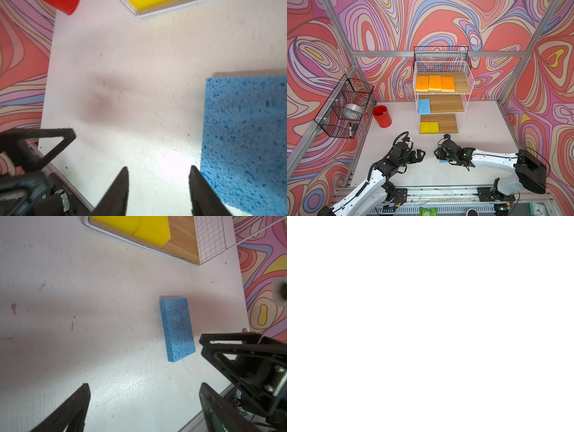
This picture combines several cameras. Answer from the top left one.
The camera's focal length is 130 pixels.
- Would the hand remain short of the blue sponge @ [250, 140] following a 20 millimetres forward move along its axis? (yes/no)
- yes
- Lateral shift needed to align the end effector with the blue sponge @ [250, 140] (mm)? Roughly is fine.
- That's 94 millimetres to the right.
